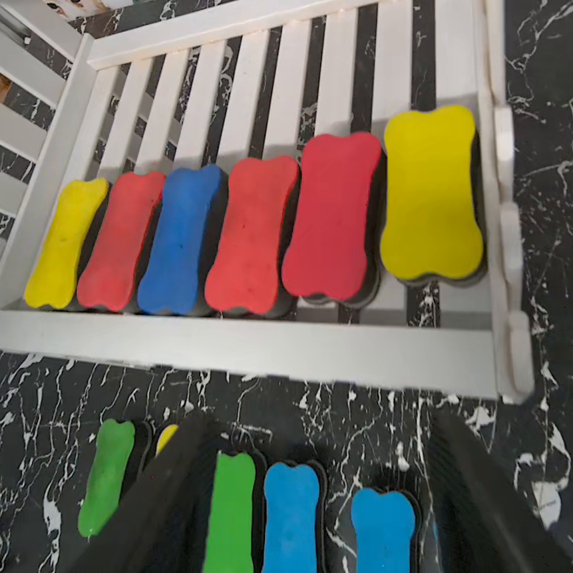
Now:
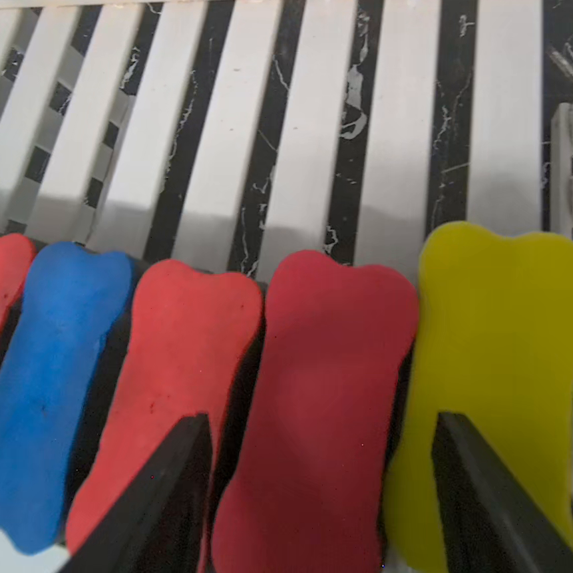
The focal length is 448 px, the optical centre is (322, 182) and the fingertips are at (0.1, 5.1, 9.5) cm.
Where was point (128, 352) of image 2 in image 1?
[228, 205]
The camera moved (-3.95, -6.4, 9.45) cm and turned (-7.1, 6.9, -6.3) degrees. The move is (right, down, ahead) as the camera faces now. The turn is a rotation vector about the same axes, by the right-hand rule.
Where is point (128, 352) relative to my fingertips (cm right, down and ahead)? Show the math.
In image 1: (228, 205)
Lens distortion: small
Without the rotation = (228, 205) rotated by (7.1, -6.9, 6.3) degrees = (171, 135)
Parallax in y = 135 - 352 = -217 px
Pixels from centre = 135 - 182 = -47 px
Depth = (focal length · move down - pixels from centre · move ahead) / parallax = (448 · (-6.4) - (-47) · 9.45) / (-217) = (-2867.2 - (-444.15)) / (-217) = -2423.05 / (-217) = 11.2 cm
Right of the camera ≈ -4.9 cm
Down from the camera ≈ 4.0 cm
Offset = (right, down, depth) - fingertips = (-4.9, 4.0, 11.2) - (0.1, 5.1, 9.5) = (-5.0, -1.1, 1.7) cm
Would the fingertips close on that exact spot? no
